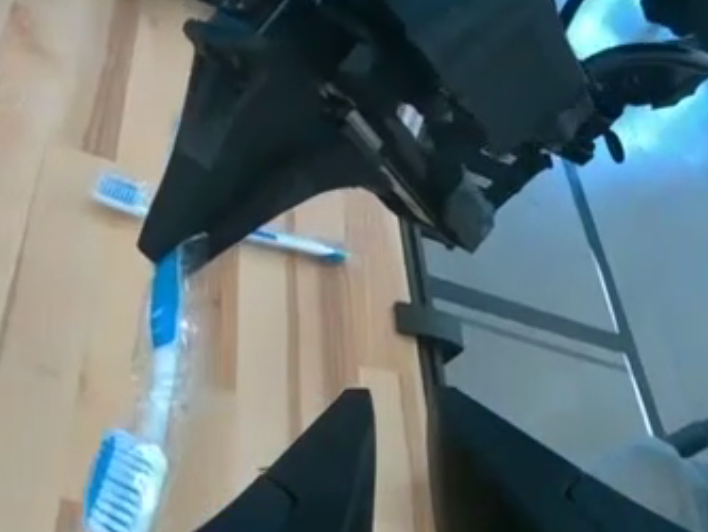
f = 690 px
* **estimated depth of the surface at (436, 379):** 20in.
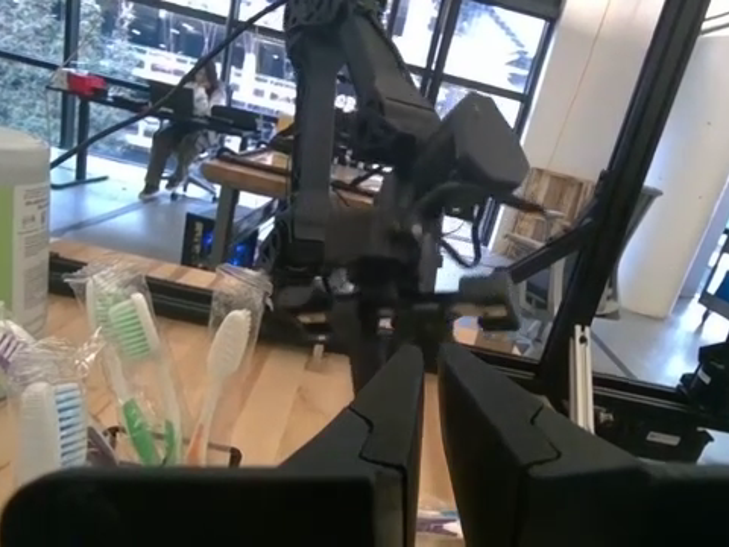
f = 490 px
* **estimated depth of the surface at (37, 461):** 6in.
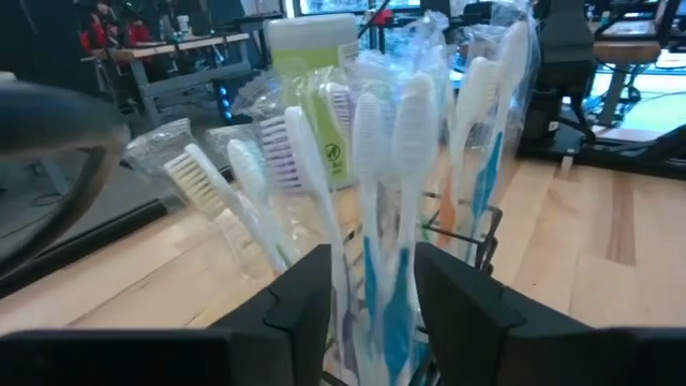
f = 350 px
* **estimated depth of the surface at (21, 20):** 114in.
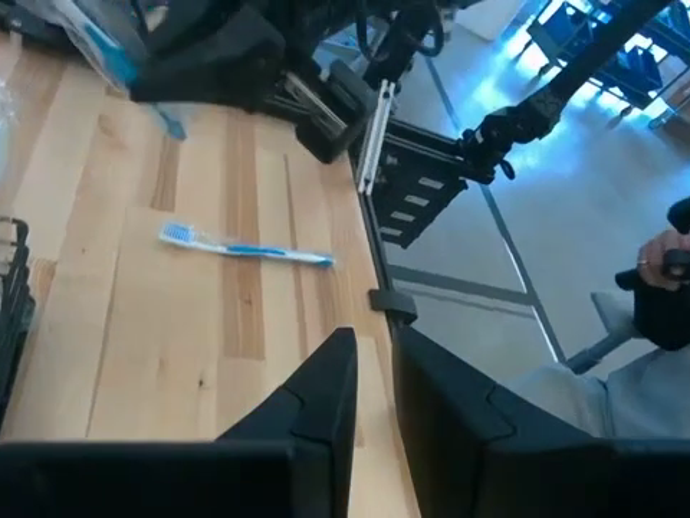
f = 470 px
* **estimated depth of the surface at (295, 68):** 11in.
